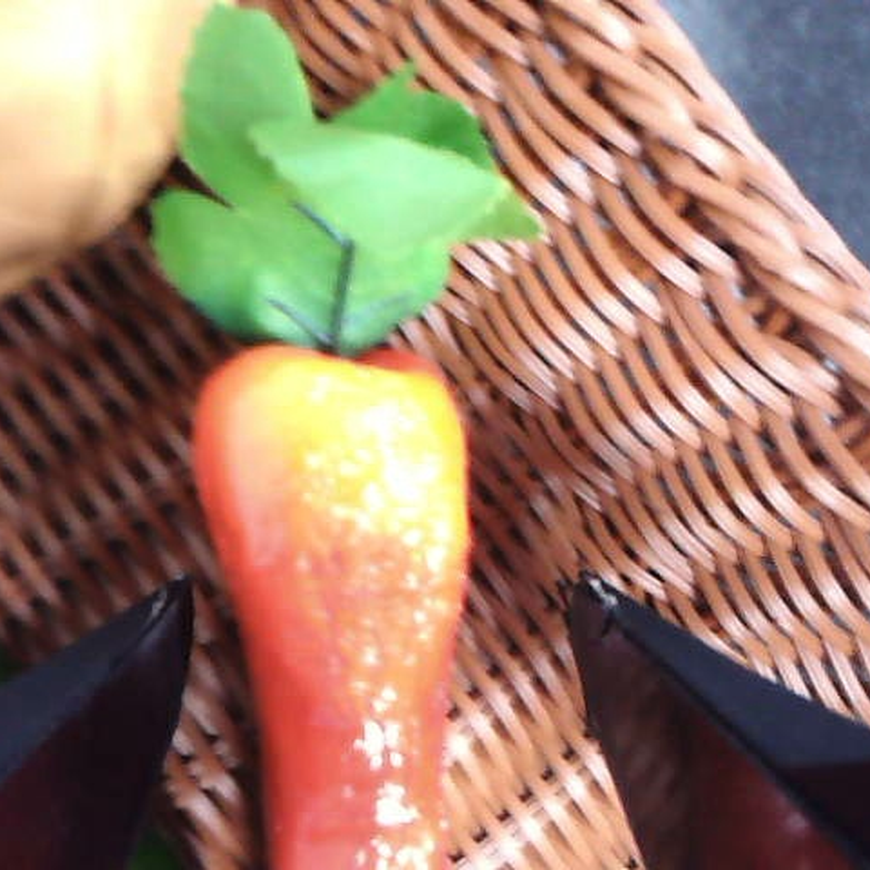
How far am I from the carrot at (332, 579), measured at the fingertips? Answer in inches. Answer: Around 0.9 inches to the carrot at (332, 579).
